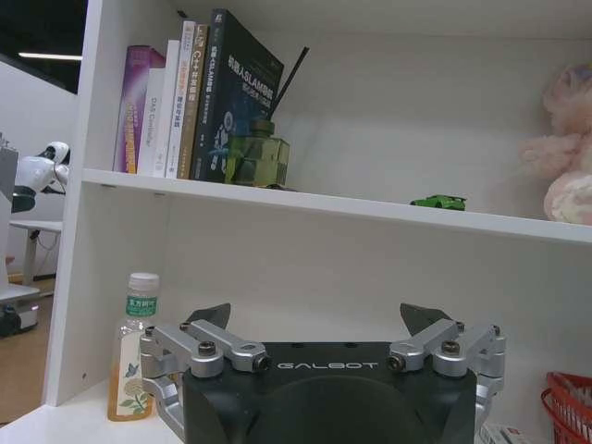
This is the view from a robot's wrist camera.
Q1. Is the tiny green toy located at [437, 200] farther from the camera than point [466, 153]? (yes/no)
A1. No.

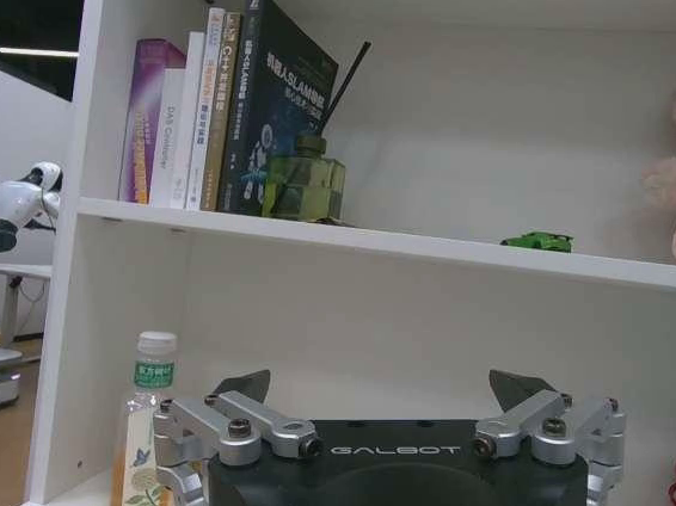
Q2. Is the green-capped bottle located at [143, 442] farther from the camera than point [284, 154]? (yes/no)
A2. No.

